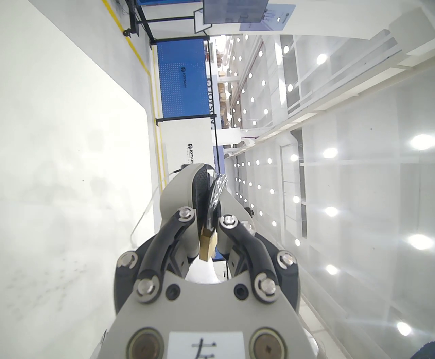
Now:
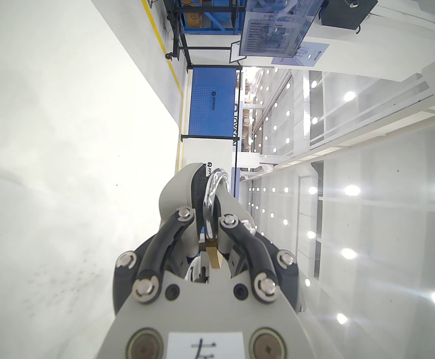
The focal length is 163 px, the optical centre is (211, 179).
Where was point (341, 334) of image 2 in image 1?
[332, 283]
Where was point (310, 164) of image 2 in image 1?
[289, 133]
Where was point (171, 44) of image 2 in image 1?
[127, 19]
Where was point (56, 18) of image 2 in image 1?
out of view
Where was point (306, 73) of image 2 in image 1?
[277, 38]
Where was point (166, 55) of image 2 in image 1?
[124, 32]
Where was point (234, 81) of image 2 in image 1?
[203, 53]
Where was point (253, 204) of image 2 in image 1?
[240, 179]
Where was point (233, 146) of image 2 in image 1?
[212, 124]
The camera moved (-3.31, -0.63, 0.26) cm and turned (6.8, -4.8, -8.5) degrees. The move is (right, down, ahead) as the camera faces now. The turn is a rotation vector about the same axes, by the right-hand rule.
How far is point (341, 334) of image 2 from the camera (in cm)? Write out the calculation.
Match in image 1: (332, 283)
Lens distortion: too large to triangulate
Estimated depth: about 519.2 cm
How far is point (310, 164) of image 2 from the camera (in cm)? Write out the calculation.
Match in image 1: (289, 133)
Lens distortion: small
Without the rotation = (289, 133) rotated by (-6.8, 4.8, 8.5) degrees = (309, 165)
Disparity in x = 309 - 310 = -1 px, too small to triangulate
Estimated depth: about 693.8 cm
